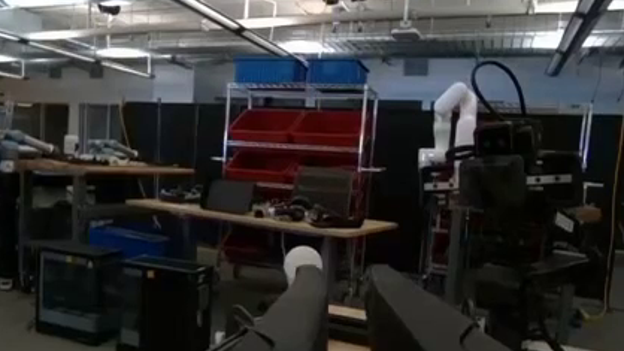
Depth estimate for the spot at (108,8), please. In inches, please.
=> 187.7
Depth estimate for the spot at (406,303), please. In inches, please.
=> 3.3
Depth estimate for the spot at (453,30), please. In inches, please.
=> 171.5
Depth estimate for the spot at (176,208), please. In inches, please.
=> 124.1
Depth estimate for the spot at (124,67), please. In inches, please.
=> 197.5
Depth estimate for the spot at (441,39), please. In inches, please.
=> 174.0
